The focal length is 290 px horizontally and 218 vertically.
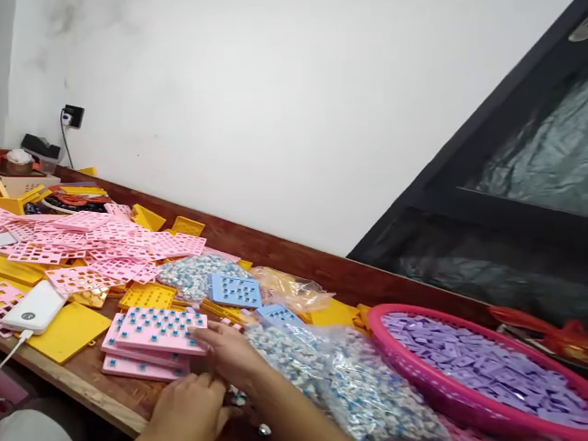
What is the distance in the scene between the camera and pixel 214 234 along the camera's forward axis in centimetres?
94.8

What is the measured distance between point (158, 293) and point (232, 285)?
0.607 ft

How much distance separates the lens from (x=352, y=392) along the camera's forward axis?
541mm

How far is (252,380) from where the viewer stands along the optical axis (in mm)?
347

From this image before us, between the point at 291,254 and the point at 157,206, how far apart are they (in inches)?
18.75

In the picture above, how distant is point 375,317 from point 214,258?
15.24 inches

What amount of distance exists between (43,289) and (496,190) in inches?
47.42

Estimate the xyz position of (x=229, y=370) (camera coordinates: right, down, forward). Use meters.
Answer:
(-0.072, 0.261, 0.364)

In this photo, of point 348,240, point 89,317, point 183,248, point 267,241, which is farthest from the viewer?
point 348,240

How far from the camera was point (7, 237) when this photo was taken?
0.472 meters

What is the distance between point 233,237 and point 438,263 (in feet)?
2.099

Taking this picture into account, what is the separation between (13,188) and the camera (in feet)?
2.307

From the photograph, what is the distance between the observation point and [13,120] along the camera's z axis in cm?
80.6

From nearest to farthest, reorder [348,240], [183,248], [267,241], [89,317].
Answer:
[89,317]
[183,248]
[267,241]
[348,240]

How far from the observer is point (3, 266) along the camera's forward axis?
0.398 meters

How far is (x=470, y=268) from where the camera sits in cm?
115.2

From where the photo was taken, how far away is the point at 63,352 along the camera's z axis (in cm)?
31.4

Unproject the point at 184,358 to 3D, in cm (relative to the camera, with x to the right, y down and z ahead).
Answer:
(-15.0, 28.3, 40.4)

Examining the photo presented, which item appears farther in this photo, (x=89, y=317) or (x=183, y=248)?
(x=183, y=248)

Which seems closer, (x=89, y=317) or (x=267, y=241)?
(x=89, y=317)

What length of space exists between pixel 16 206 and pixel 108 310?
0.463 meters

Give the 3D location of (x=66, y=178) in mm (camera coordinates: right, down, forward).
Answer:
(-809, -238, 895)
